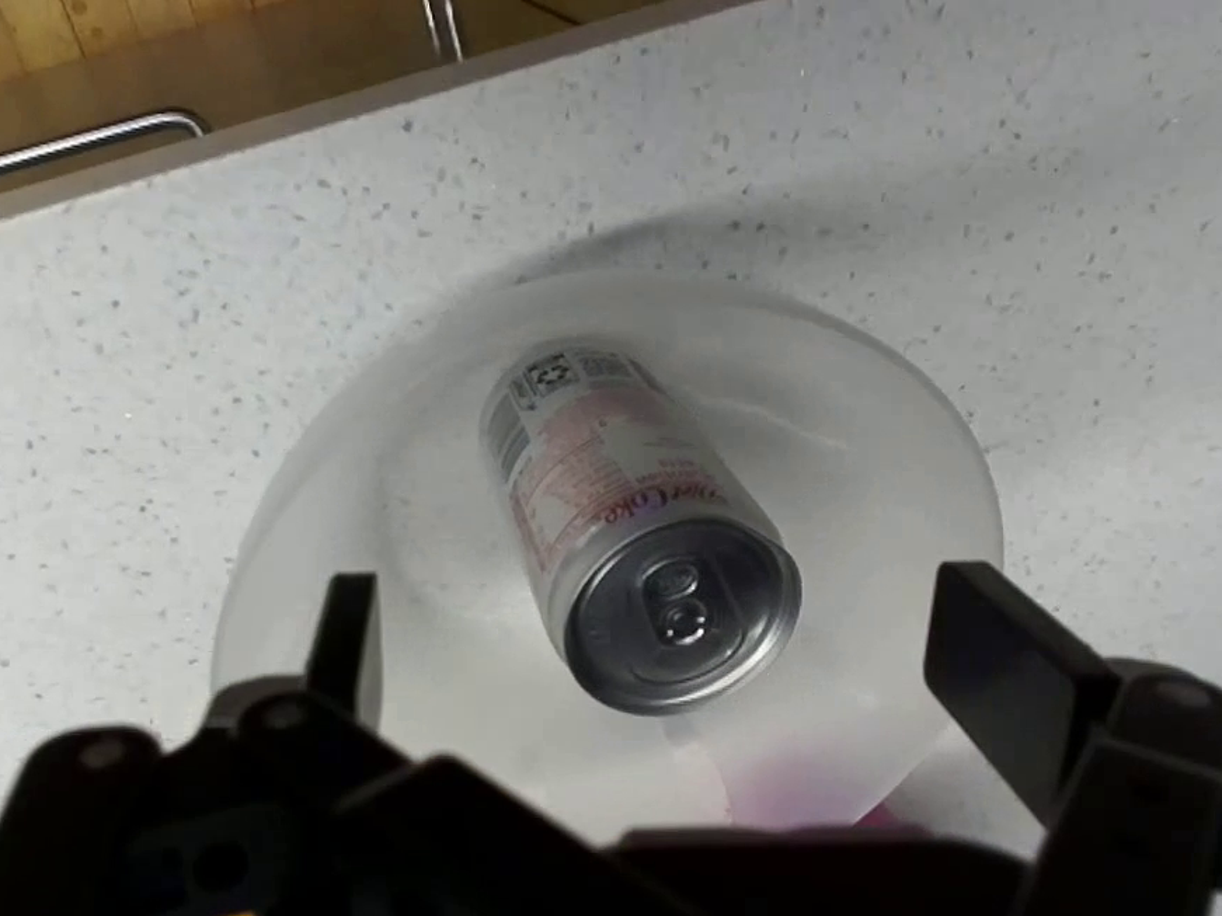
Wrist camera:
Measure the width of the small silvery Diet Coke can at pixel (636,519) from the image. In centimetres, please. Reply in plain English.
Edge to edge, the small silvery Diet Coke can at pixel (636,519) spans 5.1 centimetres.
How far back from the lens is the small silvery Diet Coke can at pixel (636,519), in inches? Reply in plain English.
Along the camera's viewing axis, the small silvery Diet Coke can at pixel (636,519) is 8.4 inches out.
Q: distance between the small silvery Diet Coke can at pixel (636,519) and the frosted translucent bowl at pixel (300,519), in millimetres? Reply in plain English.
The real-world distance between the small silvery Diet Coke can at pixel (636,519) and the frosted translucent bowl at pixel (300,519) is approximately 76 millimetres.
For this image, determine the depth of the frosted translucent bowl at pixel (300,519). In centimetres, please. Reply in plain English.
Seen from the camera, the frosted translucent bowl at pixel (300,519) lies at a depth of 23.3 centimetres.
